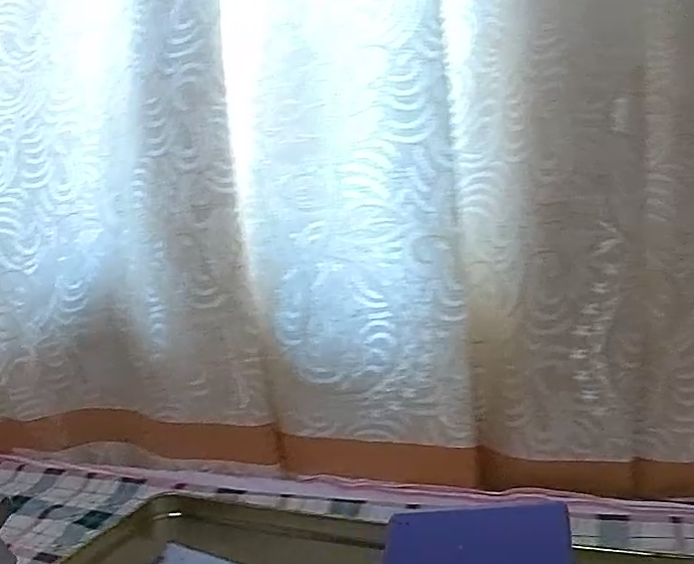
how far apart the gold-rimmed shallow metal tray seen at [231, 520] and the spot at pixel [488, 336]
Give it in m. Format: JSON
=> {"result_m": 0.198}
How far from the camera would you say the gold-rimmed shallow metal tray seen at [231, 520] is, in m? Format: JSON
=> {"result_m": 0.284}
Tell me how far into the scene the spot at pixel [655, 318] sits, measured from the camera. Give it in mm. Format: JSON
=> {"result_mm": 341}
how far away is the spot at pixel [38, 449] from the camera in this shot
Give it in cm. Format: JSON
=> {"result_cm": 49.0}
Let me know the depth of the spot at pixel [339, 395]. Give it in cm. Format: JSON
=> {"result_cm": 40.7}
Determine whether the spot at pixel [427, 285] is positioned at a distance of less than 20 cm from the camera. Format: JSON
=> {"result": false}
